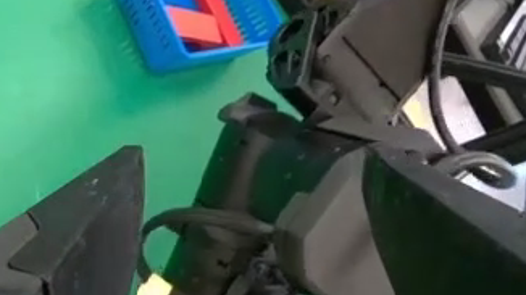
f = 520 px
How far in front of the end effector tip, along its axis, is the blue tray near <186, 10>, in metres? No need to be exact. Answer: Along the tool axis, the blue tray near <186, 10> sits beyond the tool tip by 0.37 metres.
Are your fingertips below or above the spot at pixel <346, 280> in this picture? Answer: The fingertips appear above the spot at pixel <346, 280> in the picture.
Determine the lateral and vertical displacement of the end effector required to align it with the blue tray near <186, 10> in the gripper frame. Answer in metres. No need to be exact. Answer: The sideways and vertical offset from the gripper's axis to the blue tray near <186, 10> is 0.03 metres left and 0.04 metres down.
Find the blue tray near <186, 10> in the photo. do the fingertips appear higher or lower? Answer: The fingertips are lower in the photo.
